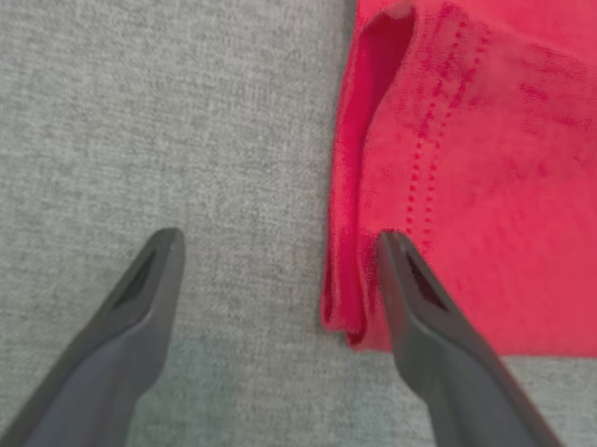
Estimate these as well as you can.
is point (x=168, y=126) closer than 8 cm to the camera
no

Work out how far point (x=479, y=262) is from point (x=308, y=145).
5.0 cm

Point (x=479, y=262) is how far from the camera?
12.2 cm

